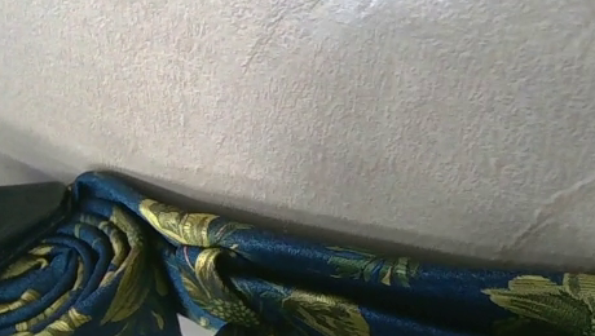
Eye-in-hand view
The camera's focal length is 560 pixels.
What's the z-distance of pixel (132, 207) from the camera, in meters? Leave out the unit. 0.149
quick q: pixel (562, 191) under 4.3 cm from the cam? no
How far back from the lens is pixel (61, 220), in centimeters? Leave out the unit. 15.3
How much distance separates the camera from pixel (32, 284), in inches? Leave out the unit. 5.5
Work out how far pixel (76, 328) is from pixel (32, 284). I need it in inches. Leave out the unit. 0.8
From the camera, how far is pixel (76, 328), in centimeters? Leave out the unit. 13.0
